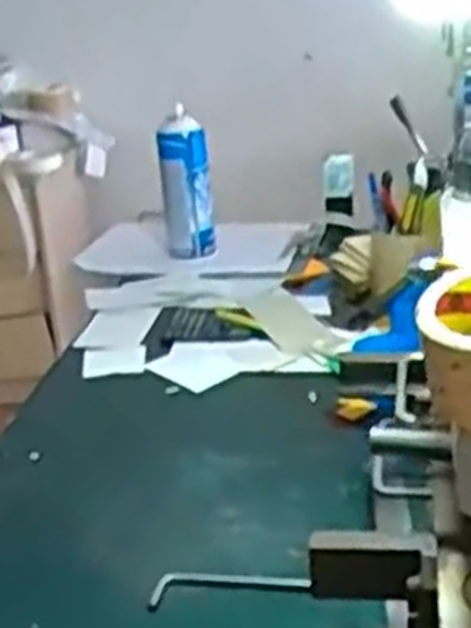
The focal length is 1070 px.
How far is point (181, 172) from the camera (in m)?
1.341
